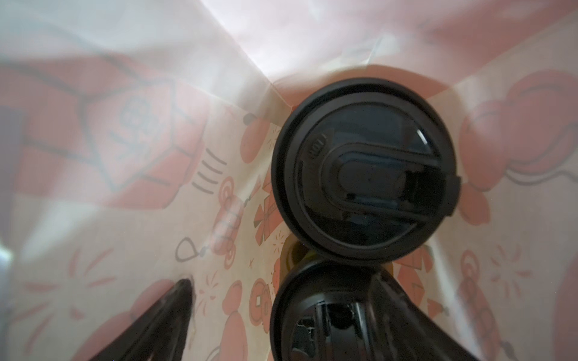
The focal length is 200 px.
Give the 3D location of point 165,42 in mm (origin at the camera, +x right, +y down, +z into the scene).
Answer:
(-38, -40, 68)

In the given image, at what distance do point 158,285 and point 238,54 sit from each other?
0.101 meters

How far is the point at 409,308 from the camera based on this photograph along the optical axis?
0.070 m

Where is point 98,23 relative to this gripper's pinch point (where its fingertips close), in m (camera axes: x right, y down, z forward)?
(-0.050, -0.089, -0.038)

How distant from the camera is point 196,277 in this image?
4.12 inches

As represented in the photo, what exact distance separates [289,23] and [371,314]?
0.123m

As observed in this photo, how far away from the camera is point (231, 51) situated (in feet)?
0.286

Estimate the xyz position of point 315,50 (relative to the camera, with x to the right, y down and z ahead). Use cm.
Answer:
(1.6, -5.1, 9.2)

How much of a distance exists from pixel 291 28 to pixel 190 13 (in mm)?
37

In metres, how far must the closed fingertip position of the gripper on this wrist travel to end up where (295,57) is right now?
0.101

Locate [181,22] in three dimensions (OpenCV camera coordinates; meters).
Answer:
(-0.034, -0.047, 0.069)

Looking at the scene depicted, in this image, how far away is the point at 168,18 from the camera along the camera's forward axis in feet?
0.216

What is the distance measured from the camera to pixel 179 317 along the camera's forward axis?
0.083 metres

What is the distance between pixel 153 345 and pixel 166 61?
9.0 cm

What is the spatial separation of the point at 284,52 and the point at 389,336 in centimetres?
12.1

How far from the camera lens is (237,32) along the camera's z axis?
8.3 cm

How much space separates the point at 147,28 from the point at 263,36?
0.042 metres

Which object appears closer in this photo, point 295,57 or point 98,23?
point 98,23

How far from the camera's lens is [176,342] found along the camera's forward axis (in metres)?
0.082

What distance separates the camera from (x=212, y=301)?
114mm

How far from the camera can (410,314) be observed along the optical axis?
0.223ft
